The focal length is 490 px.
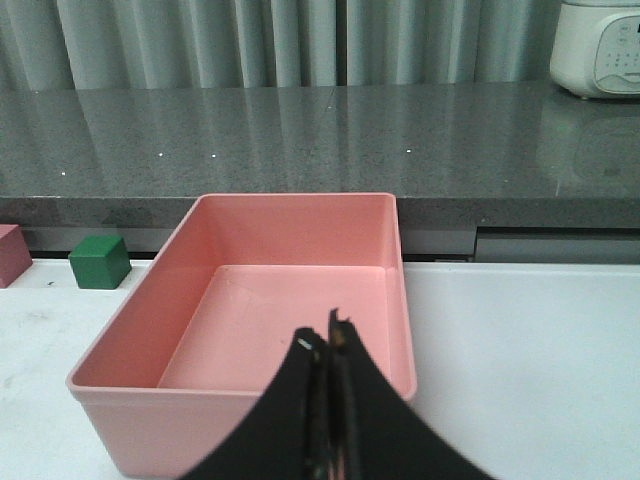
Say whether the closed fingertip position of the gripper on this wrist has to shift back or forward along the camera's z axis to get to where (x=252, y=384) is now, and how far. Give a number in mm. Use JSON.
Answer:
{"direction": "forward", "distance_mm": 344}

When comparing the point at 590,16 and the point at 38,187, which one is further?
the point at 590,16

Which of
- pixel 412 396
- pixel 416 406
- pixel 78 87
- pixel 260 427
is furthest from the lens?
pixel 78 87

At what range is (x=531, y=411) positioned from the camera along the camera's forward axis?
427mm

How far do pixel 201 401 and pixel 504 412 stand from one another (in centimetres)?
26.1

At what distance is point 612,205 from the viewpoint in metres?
0.576

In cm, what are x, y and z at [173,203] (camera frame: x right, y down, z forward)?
(-18.1, -3.1, 62.3)

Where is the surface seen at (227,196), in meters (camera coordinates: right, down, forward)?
(-0.108, -0.039, 0.596)

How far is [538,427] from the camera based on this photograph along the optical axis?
0.412 metres

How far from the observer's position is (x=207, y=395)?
32.5cm

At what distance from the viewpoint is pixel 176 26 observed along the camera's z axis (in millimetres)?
1165

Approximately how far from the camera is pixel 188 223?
1.801ft

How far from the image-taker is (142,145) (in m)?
0.796

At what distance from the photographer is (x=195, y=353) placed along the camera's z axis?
0.500 metres

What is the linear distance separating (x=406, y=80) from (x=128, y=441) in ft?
3.186

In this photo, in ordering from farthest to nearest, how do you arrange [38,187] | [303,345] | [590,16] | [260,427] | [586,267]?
[590,16] → [38,187] → [586,267] → [303,345] → [260,427]

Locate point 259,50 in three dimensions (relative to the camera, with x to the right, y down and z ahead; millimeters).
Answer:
(-134, -416, 1156)

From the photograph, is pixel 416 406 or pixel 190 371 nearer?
pixel 416 406

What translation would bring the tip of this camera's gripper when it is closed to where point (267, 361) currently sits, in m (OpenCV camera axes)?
(-0.052, 0.099, 0.370)

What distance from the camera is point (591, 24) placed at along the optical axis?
2.823 ft

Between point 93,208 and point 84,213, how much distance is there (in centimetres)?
1.7

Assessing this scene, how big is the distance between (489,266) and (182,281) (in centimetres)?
37.1

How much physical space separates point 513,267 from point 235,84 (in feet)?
2.797

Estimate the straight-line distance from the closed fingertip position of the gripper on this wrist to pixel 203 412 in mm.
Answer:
250

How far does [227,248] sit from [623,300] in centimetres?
46.5

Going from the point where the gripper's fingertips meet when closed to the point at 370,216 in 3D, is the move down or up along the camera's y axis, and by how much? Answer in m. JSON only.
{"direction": "up", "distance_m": 0.046}

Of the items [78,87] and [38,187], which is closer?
[38,187]
